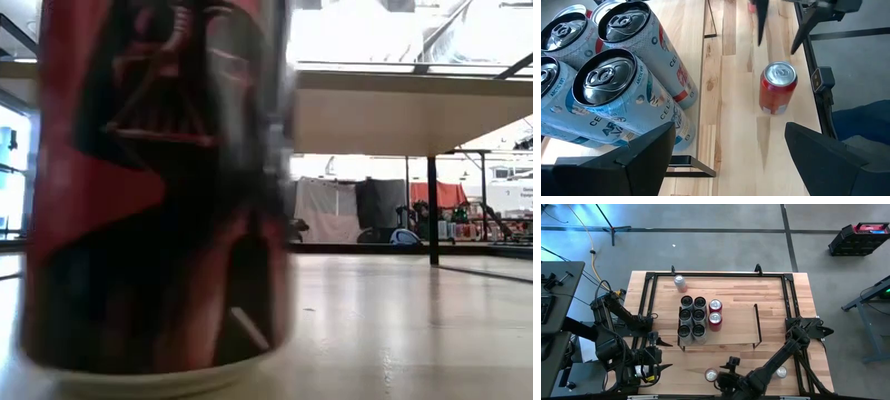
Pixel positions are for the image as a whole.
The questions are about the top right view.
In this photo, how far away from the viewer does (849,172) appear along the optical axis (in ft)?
0.200

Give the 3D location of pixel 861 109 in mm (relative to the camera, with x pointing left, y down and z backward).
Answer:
(-670, 55, -799)

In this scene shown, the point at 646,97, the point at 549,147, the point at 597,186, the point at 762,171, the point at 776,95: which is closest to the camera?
the point at 597,186

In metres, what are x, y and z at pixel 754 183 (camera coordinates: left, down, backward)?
(-0.077, 0.170, -0.349)

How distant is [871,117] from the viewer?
752mm

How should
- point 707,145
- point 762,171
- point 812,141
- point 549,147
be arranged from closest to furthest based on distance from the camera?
1. point 812,141
2. point 762,171
3. point 707,145
4. point 549,147

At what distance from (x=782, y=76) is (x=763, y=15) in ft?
0.348

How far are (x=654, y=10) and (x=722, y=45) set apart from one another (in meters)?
0.205

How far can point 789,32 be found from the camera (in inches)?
19.99

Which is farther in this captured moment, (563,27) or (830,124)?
(830,124)

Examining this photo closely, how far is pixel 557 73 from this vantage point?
14.7 centimetres

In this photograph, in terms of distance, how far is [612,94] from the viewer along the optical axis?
0.420 ft

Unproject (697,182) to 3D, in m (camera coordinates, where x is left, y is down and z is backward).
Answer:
(0.039, 0.177, -0.369)

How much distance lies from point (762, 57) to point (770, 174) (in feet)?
0.980

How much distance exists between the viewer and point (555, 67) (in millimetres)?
154

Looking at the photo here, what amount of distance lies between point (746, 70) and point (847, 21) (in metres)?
1.579

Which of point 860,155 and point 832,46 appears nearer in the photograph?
point 860,155

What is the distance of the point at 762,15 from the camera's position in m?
0.288

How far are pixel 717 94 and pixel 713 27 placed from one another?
24.8 centimetres

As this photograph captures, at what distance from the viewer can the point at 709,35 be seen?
0.561 meters

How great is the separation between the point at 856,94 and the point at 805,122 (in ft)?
3.707

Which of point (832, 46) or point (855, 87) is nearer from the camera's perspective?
point (855, 87)
